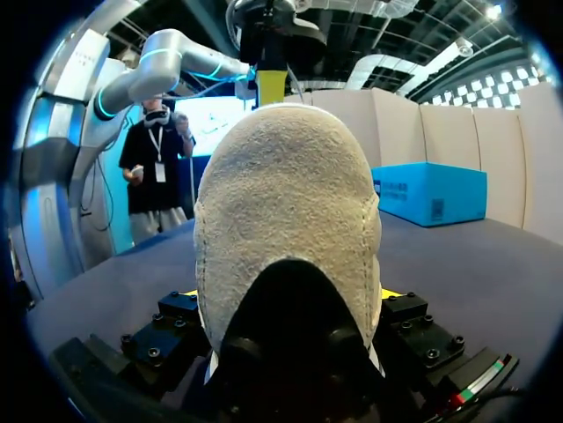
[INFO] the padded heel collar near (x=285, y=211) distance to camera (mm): 61
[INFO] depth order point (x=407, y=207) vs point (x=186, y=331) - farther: point (x=407, y=207)
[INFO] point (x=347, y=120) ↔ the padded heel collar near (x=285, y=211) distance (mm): 1975
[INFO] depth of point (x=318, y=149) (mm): 63
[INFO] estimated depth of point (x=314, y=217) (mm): 62
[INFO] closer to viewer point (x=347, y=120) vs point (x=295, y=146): point (x=295, y=146)
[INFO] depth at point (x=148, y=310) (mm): 118
